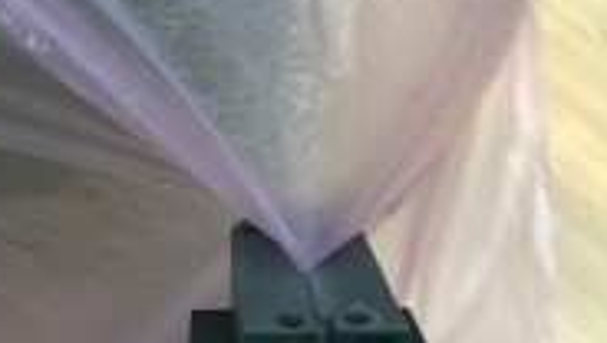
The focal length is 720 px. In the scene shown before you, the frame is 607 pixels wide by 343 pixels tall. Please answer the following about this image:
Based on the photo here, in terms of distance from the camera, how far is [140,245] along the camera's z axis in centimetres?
13.6

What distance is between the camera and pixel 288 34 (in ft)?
0.36

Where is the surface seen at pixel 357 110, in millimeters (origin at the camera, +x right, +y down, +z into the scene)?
(8, -9, 112)

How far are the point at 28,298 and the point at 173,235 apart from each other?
0.03m

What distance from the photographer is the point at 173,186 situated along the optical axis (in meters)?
0.13

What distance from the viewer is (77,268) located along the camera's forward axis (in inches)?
5.45

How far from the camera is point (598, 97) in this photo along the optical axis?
0.35m

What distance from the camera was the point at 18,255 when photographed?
0.14 m

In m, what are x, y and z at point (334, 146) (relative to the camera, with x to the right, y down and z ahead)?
(0.004, -0.004, 0.109)

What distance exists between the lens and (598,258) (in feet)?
0.93

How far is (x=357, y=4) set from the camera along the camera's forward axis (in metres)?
0.11

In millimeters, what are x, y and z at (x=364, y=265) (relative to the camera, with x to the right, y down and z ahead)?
(8, 12, 94)

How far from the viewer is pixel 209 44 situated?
107 millimetres

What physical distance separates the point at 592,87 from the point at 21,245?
29.3 cm

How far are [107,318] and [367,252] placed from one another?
6.4 cm
